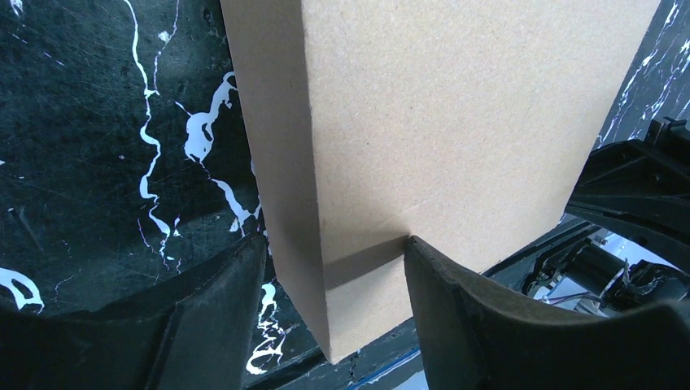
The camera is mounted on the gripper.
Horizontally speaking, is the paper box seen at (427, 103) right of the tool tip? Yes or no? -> Yes.
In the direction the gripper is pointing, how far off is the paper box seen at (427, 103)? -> Close to 0.9 centimeters.
